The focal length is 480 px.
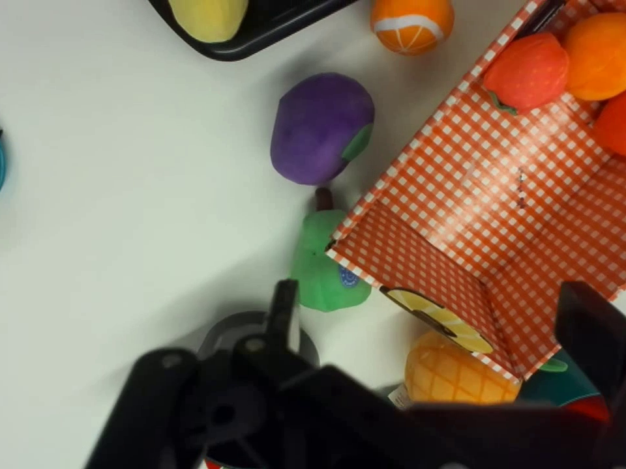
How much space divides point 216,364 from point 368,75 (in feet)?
0.990

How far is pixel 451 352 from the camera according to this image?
0.381 m

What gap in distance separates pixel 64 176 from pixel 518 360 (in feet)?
1.267

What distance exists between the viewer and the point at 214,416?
0.376 feet

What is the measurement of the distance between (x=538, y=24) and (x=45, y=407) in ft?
1.842

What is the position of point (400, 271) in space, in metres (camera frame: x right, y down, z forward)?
(0.063, 0.027, 0.340)

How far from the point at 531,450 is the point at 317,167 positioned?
267 millimetres

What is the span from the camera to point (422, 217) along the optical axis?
0.393 meters

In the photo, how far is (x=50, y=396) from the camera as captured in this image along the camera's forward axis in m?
0.491

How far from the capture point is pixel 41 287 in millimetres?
445

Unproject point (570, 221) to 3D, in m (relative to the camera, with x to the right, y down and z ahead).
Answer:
(0.206, -0.010, 0.374)

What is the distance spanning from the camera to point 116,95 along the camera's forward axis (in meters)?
0.380

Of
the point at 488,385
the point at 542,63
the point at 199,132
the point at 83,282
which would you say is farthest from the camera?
the point at 83,282

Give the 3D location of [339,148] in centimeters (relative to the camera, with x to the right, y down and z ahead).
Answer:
(1.8, -5.9, 32.6)

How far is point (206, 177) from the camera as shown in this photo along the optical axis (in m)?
0.402

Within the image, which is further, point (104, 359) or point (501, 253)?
point (104, 359)

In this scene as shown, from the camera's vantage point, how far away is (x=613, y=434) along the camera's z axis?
0.076m

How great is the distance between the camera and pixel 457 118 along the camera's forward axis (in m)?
0.368

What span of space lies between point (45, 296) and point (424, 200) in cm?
35.1

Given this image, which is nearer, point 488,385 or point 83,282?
point 488,385

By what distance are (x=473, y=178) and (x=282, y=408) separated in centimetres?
32.7

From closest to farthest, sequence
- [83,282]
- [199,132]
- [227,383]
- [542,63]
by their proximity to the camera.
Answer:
[227,383] < [542,63] < [199,132] < [83,282]

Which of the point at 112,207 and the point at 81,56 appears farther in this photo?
the point at 112,207
